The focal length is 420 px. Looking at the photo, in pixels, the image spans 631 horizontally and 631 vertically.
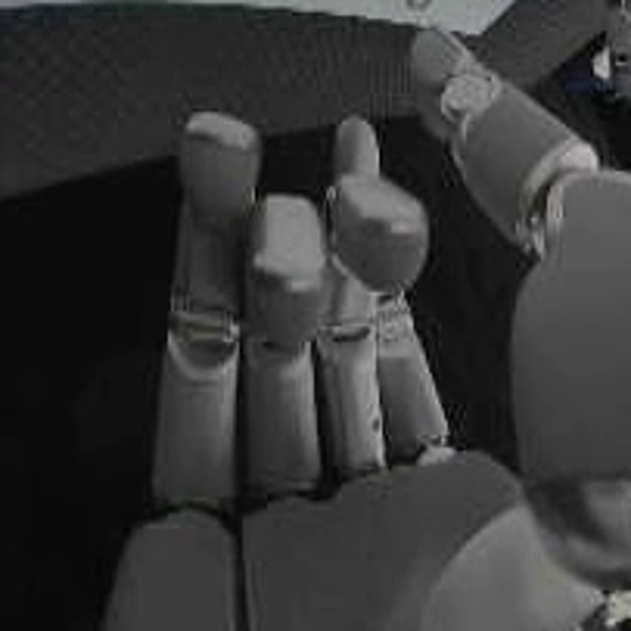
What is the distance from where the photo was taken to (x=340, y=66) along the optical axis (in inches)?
11.16

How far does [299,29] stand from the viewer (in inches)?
8.69

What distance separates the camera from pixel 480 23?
0.308m

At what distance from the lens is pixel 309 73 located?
10.71 inches

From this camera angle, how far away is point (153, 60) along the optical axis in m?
0.189

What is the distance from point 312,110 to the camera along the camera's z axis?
1.085 feet

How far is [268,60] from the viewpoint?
23.7 centimetres

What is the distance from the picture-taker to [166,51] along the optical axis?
0.614ft

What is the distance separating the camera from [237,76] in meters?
0.235
